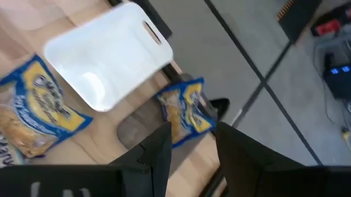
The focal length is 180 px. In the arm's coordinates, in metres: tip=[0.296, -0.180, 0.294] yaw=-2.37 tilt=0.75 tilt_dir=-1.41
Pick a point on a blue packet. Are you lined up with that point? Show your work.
Blue packet: pixel (183, 110)
Spot straight below the gripper: (114, 137)
Gap right in the image ≈ 0.125 m
Gap up in the image ≈ 0.058 m
Image right, in the arm's axes = (cos(yaw), sin(yaw)) = (cos(-2.37), sin(-2.37)) = (-0.717, -0.697)
Image up, in the arm's axes = (-sin(yaw), cos(yaw)) = (0.697, -0.717)
Move = gap right × image right + gap up × image up = 0.125 × (-0.717, -0.697) + 0.058 × (0.697, -0.717) = (-0.049, -0.129) m
Goal = tip + move = (0.296, -0.180) + (-0.049, -0.129) = (0.247, -0.309) m
Length of the move = √((-0.049)² + (-0.129)²) = 0.138 m
Lined up (within 0.02 m)? 0.138 ≥ 0.02, so no
